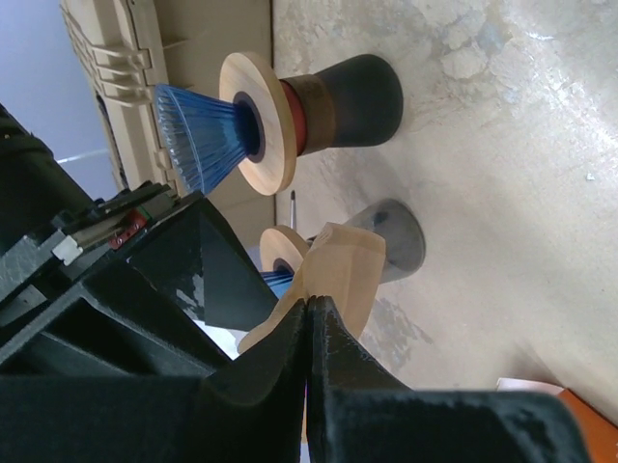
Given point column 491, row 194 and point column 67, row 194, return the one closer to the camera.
point column 67, row 194
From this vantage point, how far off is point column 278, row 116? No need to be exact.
about 31 cm
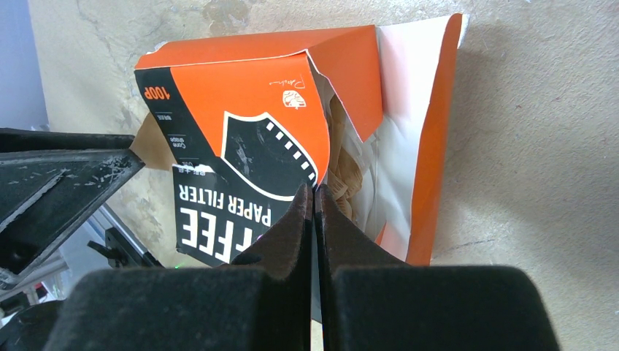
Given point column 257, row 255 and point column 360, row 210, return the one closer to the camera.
point column 257, row 255
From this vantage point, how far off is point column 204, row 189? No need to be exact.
about 18 cm
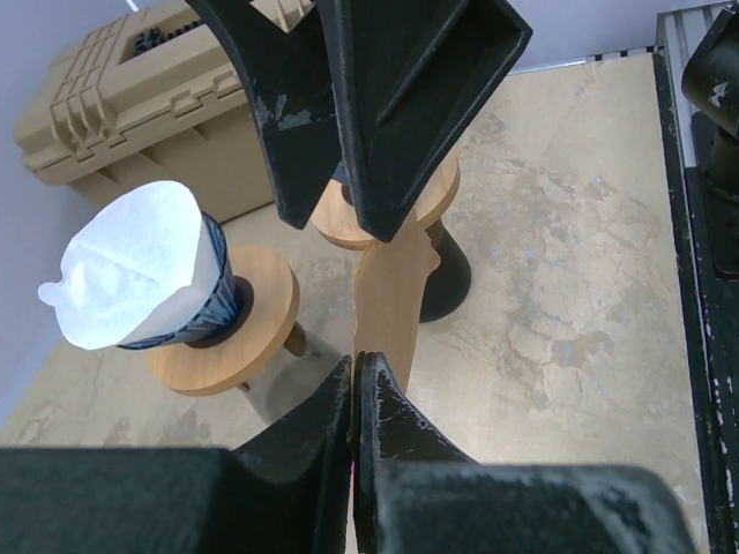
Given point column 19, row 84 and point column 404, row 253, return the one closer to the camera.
point column 404, row 253
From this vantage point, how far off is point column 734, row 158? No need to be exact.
about 37 cm
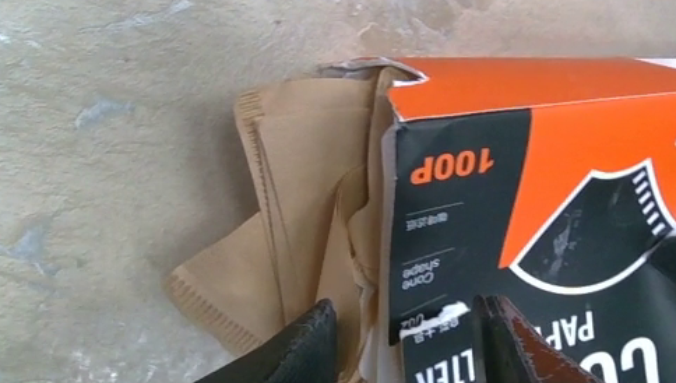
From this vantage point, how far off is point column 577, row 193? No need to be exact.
about 18 cm
